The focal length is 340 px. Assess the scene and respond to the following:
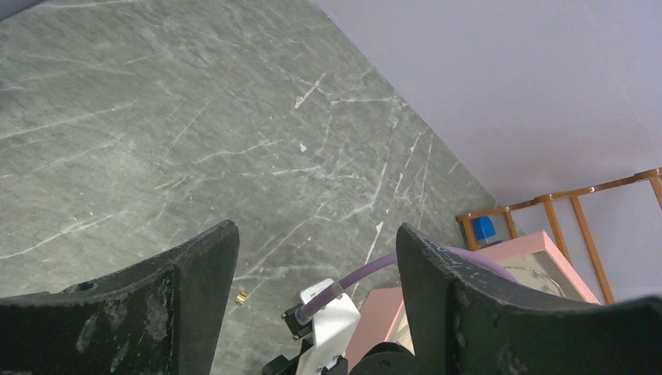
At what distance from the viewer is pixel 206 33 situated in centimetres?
46.7

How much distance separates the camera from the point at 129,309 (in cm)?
6.8

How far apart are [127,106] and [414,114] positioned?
518 millimetres

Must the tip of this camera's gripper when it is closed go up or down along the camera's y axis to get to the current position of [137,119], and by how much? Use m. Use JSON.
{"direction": "up", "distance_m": 0.098}

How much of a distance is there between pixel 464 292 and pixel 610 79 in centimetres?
62.8

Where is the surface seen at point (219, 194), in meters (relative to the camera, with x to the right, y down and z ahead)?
(-0.135, 0.006, 0.413)

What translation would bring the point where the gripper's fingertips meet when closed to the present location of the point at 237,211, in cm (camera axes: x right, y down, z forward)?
(-10.9, 1.0, 27.0)

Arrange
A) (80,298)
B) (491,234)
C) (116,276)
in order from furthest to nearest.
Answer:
(491,234)
(116,276)
(80,298)

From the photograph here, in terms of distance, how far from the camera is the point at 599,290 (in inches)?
24.41

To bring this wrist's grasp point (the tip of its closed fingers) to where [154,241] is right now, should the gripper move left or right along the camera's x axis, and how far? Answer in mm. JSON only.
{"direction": "left", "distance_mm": 181}

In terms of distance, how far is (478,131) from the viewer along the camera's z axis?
2.234 feet

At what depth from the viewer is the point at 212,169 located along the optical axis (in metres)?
0.416

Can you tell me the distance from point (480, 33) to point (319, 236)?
421 mm

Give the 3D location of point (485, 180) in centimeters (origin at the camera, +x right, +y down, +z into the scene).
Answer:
(35.4, -2.2, 76.3)

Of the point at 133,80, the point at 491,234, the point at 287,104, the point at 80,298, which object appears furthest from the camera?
the point at 491,234

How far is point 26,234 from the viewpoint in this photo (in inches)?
11.81

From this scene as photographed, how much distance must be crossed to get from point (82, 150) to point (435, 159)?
0.591 m

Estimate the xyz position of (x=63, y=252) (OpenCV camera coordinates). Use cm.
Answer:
(-24.9, 5.9, 31.1)

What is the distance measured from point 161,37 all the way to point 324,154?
269 millimetres

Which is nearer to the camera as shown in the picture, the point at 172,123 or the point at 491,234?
the point at 172,123

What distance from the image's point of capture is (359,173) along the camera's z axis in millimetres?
559

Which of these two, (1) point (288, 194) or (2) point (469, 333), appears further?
(1) point (288, 194)

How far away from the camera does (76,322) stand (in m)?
0.054

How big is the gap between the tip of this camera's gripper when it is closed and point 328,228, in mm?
345

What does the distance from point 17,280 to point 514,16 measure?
68.7 centimetres

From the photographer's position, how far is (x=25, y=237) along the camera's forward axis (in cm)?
29.9

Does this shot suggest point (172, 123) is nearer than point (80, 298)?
No
